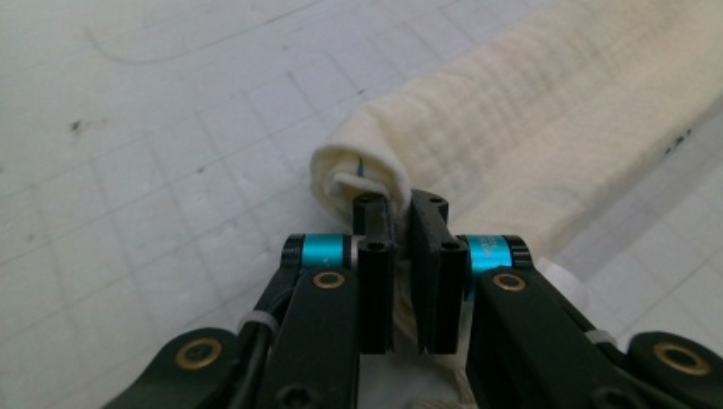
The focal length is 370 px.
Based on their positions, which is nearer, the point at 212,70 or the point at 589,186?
the point at 589,186

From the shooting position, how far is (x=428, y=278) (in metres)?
0.08

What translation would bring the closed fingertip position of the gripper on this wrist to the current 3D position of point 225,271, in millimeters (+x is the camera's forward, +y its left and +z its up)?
(1, 52, -13)

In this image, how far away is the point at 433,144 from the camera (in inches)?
4.56

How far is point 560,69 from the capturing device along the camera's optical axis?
144 mm

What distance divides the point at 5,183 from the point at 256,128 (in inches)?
3.36

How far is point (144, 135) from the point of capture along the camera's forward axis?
135 millimetres

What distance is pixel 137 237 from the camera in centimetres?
11.8

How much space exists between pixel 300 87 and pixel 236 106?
26 mm

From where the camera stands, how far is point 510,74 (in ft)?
0.45

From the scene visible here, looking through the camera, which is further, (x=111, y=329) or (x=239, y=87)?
(x=239, y=87)

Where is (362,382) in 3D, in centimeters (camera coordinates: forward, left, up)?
(10.2, 0.0, -4.9)

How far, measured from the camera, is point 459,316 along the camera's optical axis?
79 mm

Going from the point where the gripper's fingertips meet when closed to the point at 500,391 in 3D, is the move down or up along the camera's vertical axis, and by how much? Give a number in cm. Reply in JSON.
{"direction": "down", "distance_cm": 2.5}

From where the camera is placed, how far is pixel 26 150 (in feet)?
0.43

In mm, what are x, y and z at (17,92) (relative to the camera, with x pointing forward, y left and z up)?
(142, 133, 43)

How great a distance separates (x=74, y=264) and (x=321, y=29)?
0.424 ft

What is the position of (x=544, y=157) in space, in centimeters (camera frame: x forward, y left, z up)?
(12.3, -6.1, 1.6)

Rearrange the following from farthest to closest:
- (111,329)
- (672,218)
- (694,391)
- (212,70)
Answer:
(212,70)
(672,218)
(111,329)
(694,391)

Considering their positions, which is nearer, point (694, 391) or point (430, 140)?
point (694, 391)

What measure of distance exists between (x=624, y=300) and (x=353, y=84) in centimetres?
12.1

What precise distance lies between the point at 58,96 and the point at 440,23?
161 mm

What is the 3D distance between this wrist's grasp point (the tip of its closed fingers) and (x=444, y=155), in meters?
0.03

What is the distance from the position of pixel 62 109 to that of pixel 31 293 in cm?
7.1

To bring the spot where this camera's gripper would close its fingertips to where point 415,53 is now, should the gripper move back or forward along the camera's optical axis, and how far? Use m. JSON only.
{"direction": "forward", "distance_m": 0.045}

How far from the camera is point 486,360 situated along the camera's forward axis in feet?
0.22

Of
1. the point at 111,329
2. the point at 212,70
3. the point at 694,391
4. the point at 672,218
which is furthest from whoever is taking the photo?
the point at 212,70
